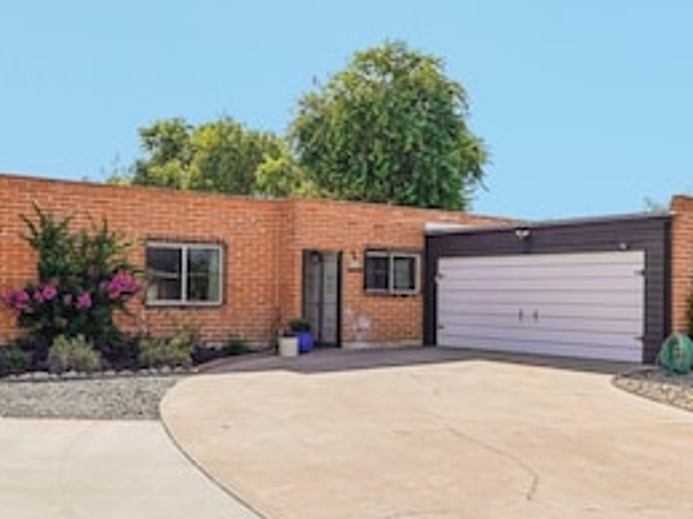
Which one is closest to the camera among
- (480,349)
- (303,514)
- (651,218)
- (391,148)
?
(303,514)

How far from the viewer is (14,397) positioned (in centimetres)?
867

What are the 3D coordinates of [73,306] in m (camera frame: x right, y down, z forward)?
(-4.43, 0.76, 12.34)

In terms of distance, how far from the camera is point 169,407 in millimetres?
8537

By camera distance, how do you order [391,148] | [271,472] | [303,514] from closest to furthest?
[303,514] → [271,472] → [391,148]

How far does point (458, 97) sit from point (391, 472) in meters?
25.3

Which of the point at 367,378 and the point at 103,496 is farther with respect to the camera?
the point at 367,378

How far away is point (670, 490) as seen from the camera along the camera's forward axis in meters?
6.18

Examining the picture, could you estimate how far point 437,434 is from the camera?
768 centimetres

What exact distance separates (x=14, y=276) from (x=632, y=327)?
10.5 m

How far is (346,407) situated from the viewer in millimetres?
8991

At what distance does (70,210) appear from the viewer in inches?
519

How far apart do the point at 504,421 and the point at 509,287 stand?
27.3 ft

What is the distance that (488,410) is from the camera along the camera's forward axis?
9181 mm

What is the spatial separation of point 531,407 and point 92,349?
21.2 feet

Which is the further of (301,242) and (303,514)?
(301,242)

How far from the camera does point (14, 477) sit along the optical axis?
17.5ft

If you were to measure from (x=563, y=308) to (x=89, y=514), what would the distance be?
1240cm

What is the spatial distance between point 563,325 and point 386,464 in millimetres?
10010

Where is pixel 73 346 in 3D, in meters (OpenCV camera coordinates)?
(-4.20, 1.34, 11.69)

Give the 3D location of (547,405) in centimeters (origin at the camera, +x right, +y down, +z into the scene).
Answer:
(223, 171, 972)

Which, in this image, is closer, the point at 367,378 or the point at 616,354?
the point at 367,378

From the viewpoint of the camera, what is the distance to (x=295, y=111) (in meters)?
30.8
